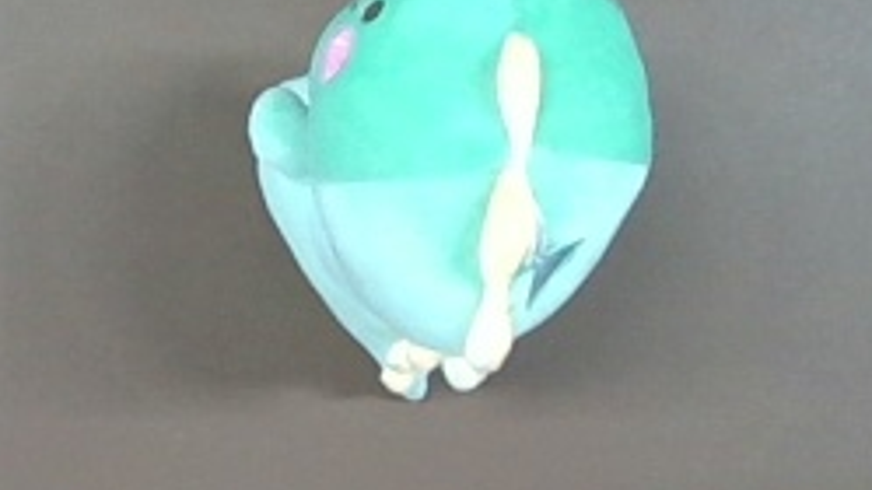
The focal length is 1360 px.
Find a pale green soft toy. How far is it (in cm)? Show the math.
Location: (453, 155)
Endpoints: (334, 17), (583, 279)
Span in the image = sqrt((583 - 334)**2 + (279 - 17)**2) = 361 px
Real span ~ 10.7 cm
Distance = focal length * real span / span in the image = 1360 * 10.7 / 361 = 40.3 cm
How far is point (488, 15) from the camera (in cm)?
38.1
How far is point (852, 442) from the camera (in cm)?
57.8
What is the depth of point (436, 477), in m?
0.574
